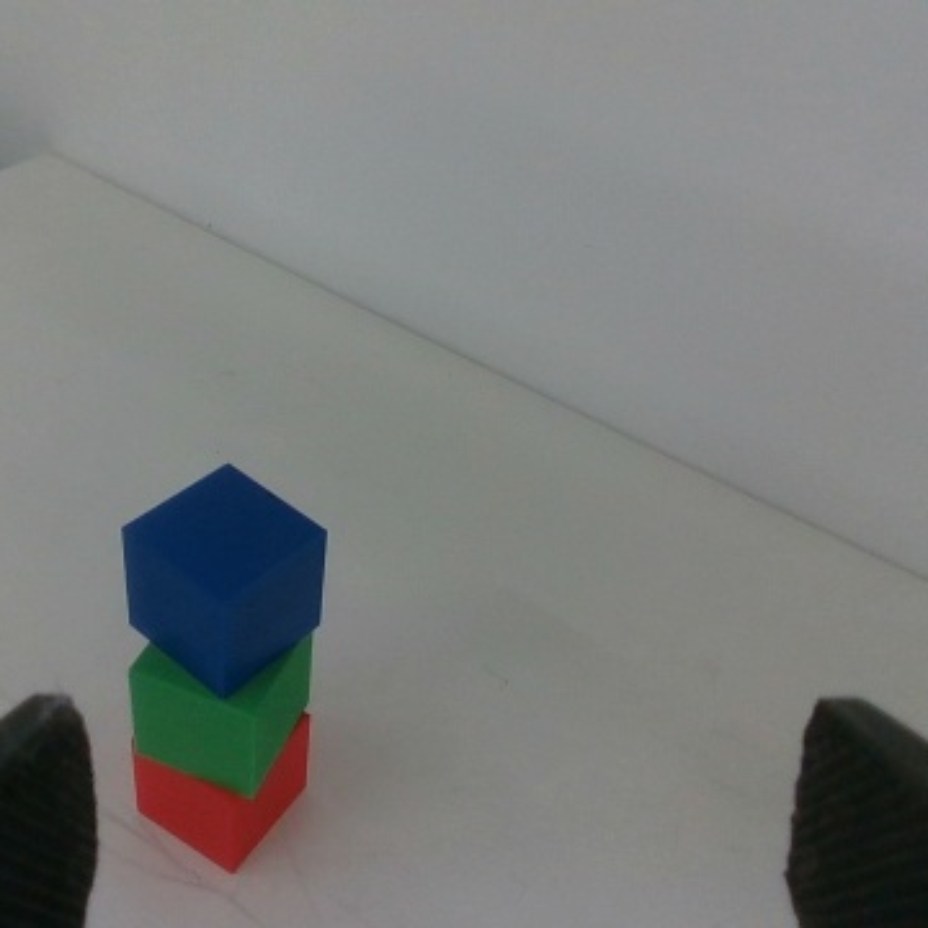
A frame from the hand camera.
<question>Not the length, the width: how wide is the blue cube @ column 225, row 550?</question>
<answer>About 0.071 m</answer>
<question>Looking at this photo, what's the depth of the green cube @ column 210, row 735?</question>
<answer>About 0.423 m</answer>
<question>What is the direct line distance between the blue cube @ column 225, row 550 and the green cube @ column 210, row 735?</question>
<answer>About 0.077 m</answer>
